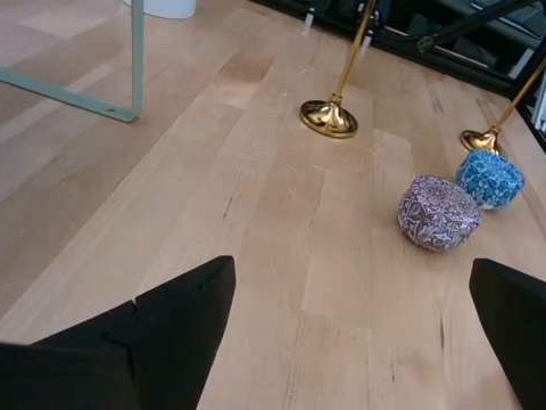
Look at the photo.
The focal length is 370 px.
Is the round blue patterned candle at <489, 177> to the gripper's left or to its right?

right

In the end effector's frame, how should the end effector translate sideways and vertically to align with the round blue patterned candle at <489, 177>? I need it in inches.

right 6.3 / down 1.6

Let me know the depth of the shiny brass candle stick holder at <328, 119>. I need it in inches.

15.8

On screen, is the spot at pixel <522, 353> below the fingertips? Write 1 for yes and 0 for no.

1

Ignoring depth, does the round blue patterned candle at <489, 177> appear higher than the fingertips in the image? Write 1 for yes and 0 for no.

1

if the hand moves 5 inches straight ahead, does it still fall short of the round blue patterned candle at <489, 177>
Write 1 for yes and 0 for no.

1

